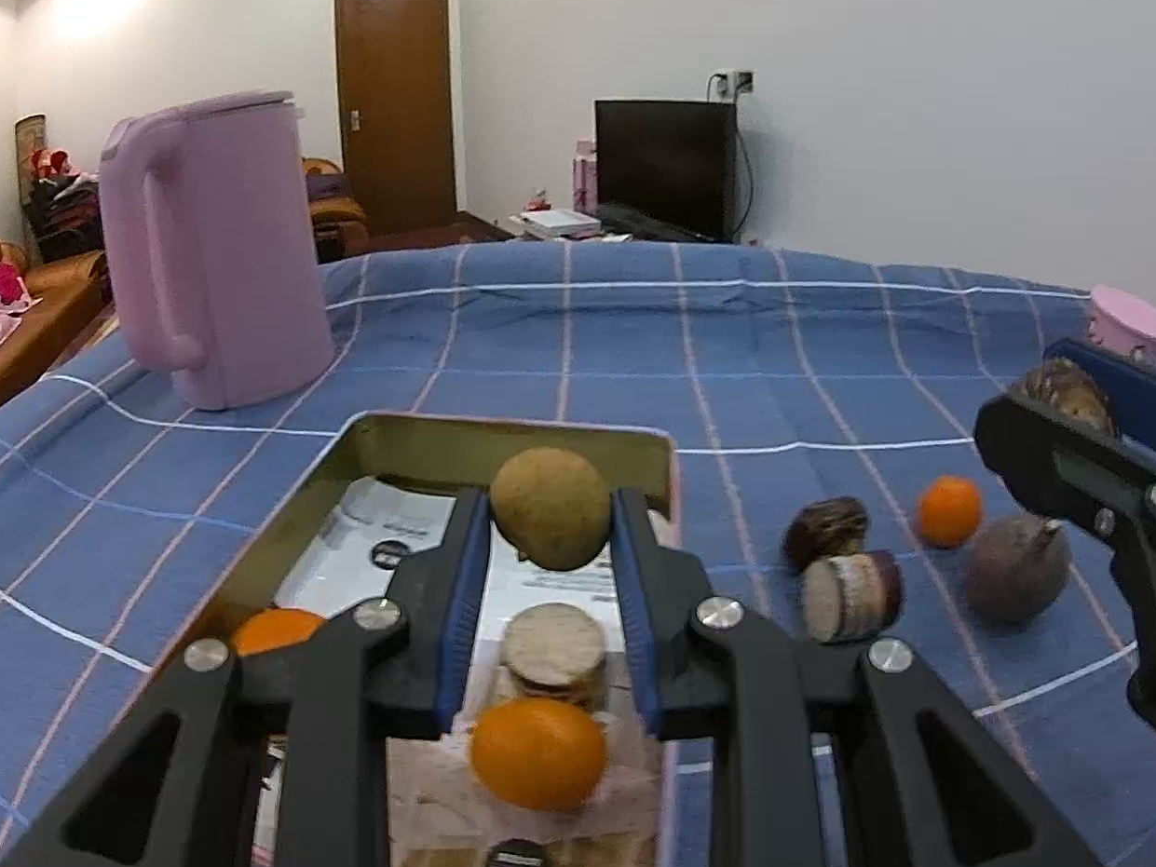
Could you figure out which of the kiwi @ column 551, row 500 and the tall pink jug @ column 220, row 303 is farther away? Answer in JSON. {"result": "tall pink jug"}
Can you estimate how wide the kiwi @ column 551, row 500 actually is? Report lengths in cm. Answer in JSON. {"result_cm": 2.3}
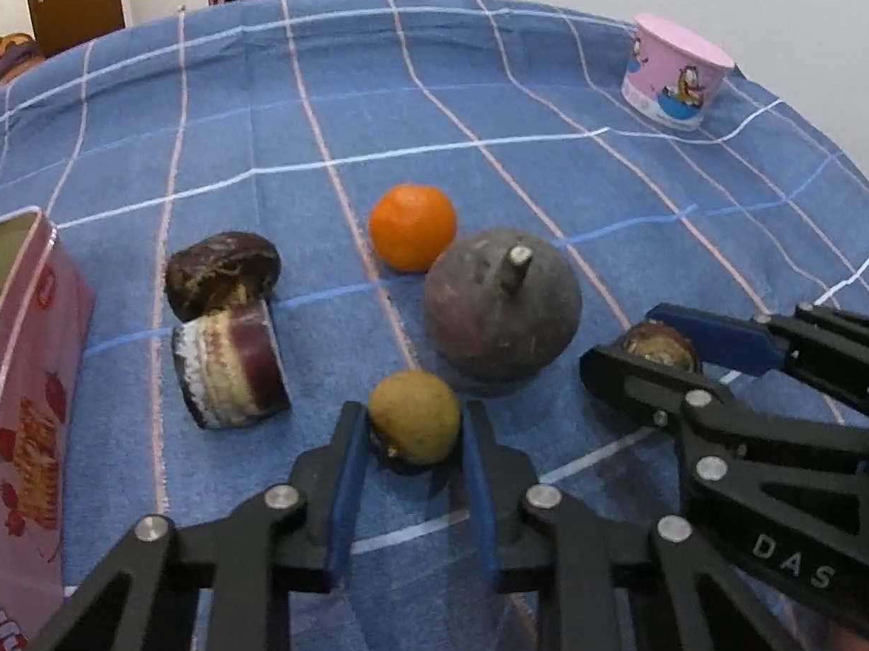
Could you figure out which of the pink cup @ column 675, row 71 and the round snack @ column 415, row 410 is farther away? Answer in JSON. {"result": "pink cup"}
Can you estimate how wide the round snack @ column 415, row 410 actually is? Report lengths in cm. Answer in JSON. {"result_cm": 2.4}
